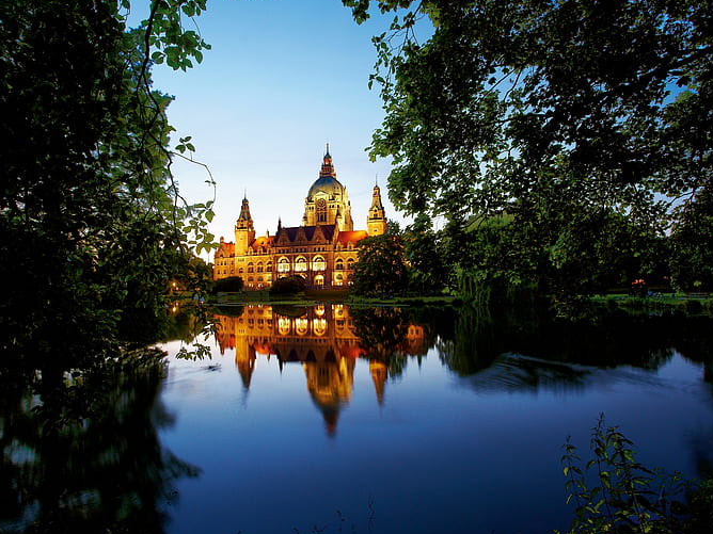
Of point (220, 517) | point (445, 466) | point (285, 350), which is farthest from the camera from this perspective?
point (285, 350)

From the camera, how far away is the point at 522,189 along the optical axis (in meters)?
4.82

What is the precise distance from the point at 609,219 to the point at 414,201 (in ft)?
9.82

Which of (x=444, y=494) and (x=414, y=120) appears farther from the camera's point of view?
(x=444, y=494)

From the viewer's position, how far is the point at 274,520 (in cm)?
791

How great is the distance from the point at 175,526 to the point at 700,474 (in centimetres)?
1123

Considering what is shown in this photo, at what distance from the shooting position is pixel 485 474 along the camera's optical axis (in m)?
9.37

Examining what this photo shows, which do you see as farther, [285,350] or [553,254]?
[285,350]

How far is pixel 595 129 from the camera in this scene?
4.31 meters

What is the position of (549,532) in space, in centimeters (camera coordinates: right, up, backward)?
(347, -477, -698)

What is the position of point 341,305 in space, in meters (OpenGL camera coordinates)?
(-2.49, -6.53, -68.20)

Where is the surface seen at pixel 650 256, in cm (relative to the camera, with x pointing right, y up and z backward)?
(450, 17, -587)

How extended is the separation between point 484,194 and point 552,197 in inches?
41.2

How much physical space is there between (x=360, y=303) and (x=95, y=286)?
62.7 m

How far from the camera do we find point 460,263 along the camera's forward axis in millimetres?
5376

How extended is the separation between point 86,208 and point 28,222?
1.69ft

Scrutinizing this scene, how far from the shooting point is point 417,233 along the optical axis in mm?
5457

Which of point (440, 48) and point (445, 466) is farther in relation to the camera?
point (445, 466)

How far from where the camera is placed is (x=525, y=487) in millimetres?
8661

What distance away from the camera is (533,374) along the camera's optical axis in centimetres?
1834

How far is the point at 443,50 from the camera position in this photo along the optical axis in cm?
468

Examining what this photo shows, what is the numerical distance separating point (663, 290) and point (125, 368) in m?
66.9

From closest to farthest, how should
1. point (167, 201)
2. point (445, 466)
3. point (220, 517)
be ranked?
point (167, 201) < point (220, 517) < point (445, 466)
